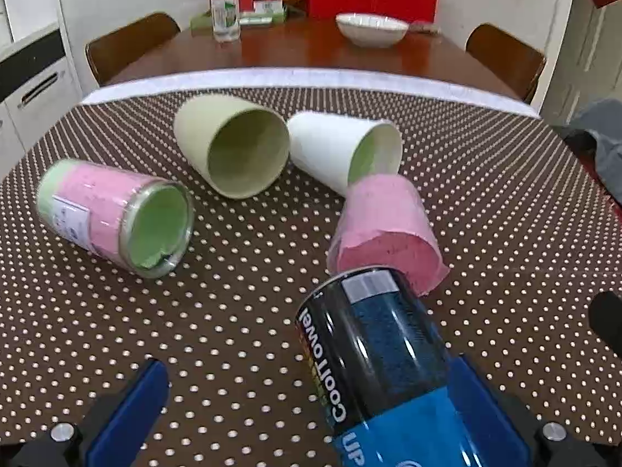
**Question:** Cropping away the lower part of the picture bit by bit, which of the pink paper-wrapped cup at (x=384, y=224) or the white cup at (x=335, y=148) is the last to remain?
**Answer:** The white cup.

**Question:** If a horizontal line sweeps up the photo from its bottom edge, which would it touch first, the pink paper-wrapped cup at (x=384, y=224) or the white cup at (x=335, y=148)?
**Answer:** The pink paper-wrapped cup.

